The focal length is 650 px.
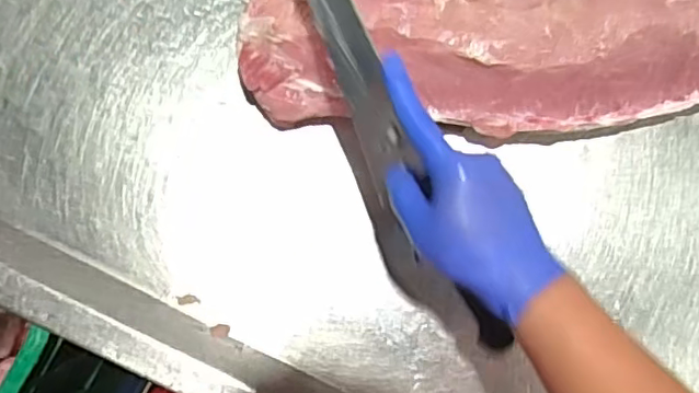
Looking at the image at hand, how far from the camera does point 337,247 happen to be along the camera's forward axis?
54.0 centimetres

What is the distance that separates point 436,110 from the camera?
50.7cm

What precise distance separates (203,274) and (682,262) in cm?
40.2

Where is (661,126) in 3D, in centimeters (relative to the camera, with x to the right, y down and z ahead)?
(27.6, -6.2, 55.6)

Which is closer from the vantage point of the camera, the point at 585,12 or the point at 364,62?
the point at 364,62

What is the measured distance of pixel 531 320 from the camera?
383 millimetres

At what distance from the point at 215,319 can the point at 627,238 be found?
347 mm

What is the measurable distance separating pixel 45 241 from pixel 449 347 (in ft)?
1.063

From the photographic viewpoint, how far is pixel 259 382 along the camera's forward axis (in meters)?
0.501

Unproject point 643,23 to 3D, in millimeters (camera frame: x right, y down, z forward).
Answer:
(233, -137, 493)

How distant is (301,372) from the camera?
1.693 feet

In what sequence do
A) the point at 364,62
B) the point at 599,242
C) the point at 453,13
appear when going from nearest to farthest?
1. the point at 364,62
2. the point at 453,13
3. the point at 599,242

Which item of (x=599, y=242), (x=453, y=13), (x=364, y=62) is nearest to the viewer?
(x=364, y=62)

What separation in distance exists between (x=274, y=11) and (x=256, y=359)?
0.264m

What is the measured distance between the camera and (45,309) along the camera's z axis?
49.9cm

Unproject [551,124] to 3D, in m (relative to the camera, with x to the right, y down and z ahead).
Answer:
(0.163, -0.058, 0.513)

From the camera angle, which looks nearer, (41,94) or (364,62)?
(364,62)

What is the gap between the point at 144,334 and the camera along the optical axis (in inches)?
19.88

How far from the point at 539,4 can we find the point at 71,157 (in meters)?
0.387

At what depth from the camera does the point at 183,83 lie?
21.39 inches

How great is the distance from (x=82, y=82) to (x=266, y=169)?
16.1 centimetres

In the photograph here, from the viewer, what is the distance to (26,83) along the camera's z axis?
537mm
